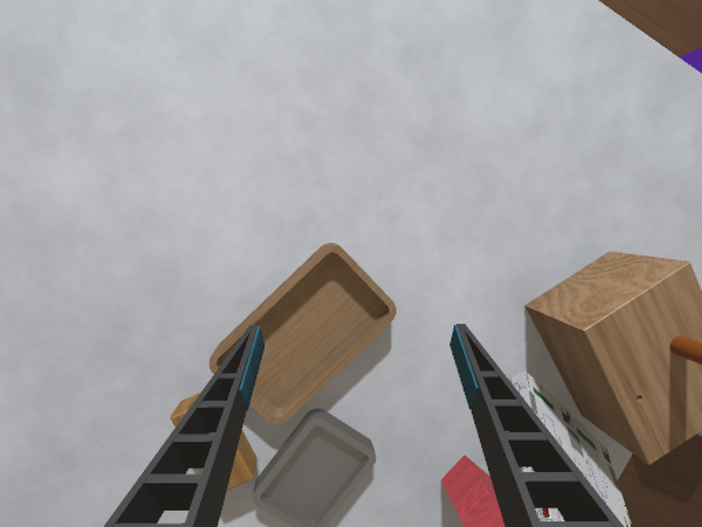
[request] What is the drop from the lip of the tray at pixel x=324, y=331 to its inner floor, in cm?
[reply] 1.3 centimetres
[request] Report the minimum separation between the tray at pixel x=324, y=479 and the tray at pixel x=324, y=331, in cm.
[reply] 1.4 centimetres
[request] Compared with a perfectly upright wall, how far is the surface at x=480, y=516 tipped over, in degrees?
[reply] 0°
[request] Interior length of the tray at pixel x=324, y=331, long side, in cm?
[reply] 12.0 centimetres
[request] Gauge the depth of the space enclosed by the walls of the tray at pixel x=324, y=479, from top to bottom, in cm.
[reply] 0.8 centimetres
